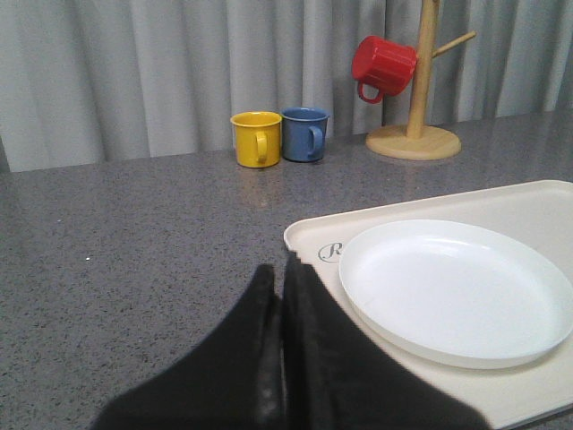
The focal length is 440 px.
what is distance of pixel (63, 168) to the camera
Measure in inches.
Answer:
The range from the camera to pixel (63, 168) is 25.8 inches.
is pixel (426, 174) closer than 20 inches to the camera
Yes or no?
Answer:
No
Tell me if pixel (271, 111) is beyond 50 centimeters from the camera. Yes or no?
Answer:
Yes
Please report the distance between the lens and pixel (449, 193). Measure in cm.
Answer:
From the viewpoint of this photo, pixel (449, 193) is 55.6 centimeters away.
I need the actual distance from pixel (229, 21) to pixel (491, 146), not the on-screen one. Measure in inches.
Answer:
Pixel (229, 21) and pixel (491, 146) sit about 17.8 inches from each other.
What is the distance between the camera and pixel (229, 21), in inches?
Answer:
The range from the camera to pixel (229, 21) is 25.6 inches.
